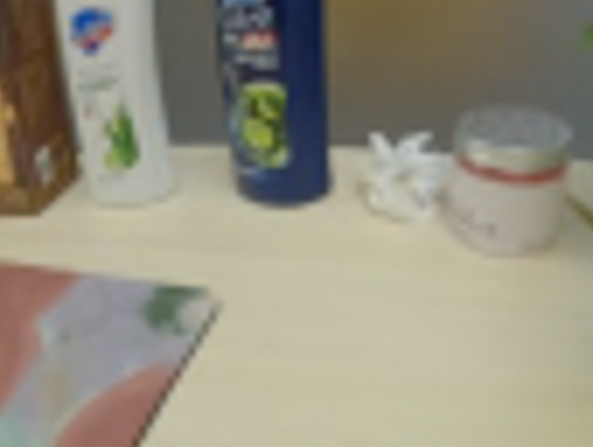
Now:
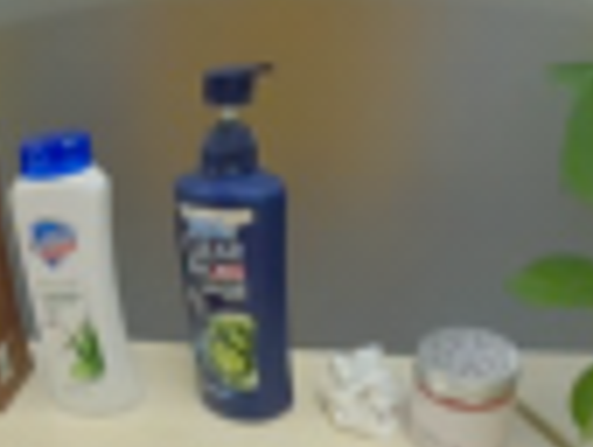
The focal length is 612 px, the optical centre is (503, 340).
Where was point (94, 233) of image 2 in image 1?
[133, 19]
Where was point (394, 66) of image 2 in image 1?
out of view
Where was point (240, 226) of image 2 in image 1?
out of view
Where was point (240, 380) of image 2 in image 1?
[270, 157]
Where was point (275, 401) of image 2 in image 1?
[310, 186]
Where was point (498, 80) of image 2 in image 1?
out of view
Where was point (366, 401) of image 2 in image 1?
[404, 185]
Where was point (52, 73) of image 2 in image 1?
out of view
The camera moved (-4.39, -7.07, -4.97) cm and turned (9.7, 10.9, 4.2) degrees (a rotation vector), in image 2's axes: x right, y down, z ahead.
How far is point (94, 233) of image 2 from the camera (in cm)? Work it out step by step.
Same point in image 1: (133, 19)
Lens distortion: too large to triangulate
Depth ≈ 32.5 cm
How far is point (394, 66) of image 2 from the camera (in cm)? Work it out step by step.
Same point in image 1: out of view, so can't triangulate
Depth ≈ 48.6 cm
